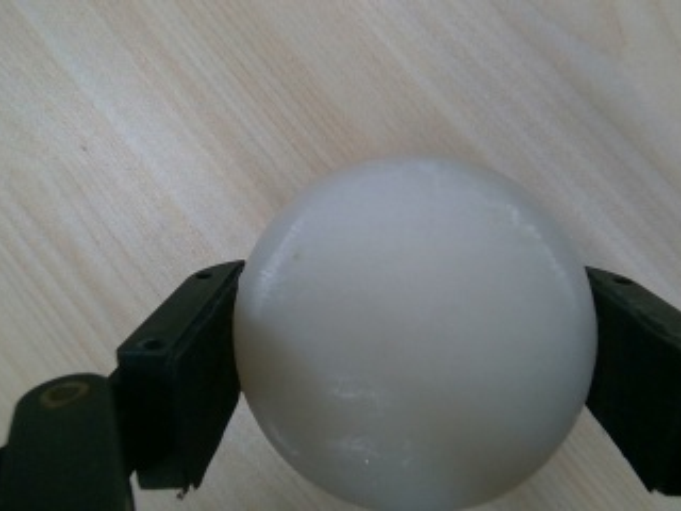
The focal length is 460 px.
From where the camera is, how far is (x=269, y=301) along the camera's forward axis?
0.260 ft

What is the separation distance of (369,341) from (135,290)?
100mm

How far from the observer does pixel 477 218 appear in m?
0.074

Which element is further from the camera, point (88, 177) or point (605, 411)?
point (88, 177)

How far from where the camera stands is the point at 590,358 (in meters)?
0.078

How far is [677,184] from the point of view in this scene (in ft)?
0.431

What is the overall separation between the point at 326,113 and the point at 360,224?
0.243ft

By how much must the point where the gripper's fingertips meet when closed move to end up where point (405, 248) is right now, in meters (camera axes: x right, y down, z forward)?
(-0.003, -0.008, -0.037)

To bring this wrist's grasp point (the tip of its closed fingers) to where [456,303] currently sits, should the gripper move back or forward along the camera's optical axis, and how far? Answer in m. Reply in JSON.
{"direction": "back", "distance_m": 0.037}

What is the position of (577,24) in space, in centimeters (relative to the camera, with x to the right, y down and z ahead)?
(6.9, -6.7, 13.1)

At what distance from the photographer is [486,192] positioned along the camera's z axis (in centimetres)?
7.5

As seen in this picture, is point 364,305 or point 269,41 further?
point 269,41

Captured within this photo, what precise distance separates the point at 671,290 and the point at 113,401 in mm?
147

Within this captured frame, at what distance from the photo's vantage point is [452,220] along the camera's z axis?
0.245 feet

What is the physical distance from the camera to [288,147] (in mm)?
141

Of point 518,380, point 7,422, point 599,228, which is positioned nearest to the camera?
point 518,380

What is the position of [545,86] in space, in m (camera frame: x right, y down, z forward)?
(0.060, -0.050, 0.133)

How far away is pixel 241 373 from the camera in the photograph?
0.085 m

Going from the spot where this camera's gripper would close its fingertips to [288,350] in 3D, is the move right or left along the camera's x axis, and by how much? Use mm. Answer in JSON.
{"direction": "left", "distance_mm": 22}

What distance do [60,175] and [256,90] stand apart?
68 mm

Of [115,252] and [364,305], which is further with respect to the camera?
[115,252]

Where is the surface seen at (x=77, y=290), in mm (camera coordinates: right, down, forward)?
(-84, 11, 150)

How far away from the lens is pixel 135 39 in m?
0.144

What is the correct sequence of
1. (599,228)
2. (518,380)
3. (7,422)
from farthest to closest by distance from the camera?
1. (7,422)
2. (599,228)
3. (518,380)

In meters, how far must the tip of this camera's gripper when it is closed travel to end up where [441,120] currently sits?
0.055

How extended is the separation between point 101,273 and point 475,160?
0.121 meters

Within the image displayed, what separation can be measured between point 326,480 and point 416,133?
98 mm
